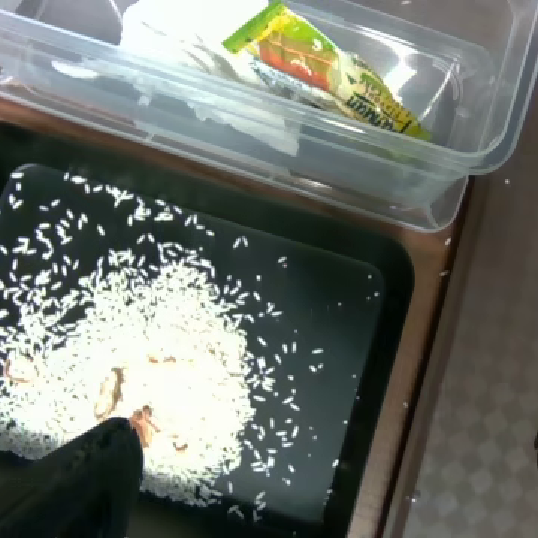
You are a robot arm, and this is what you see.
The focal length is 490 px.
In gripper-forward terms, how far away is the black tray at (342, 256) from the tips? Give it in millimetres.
211
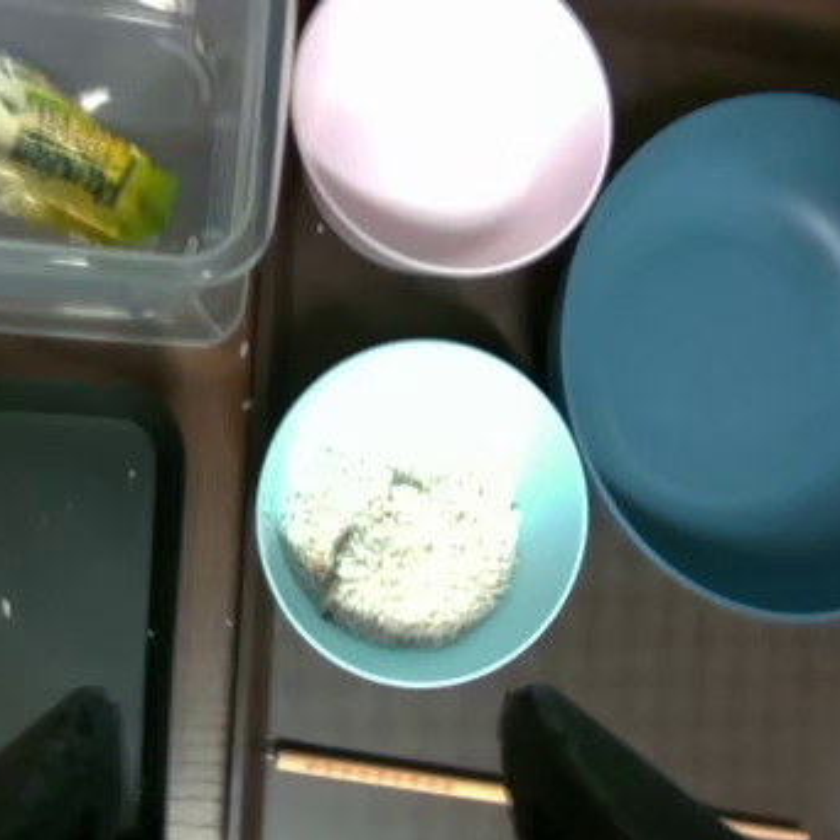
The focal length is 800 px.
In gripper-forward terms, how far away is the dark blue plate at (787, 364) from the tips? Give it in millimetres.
264
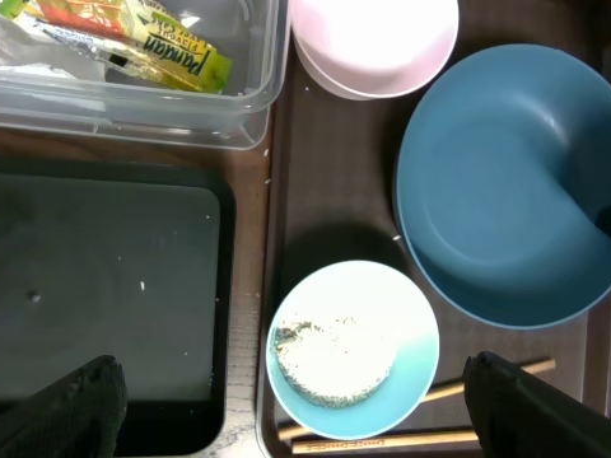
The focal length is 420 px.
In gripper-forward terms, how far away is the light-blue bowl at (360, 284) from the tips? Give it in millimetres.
187
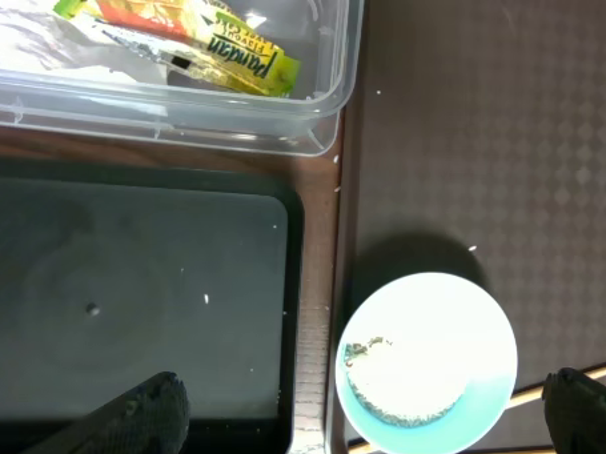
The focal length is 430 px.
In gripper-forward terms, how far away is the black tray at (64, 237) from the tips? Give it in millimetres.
182
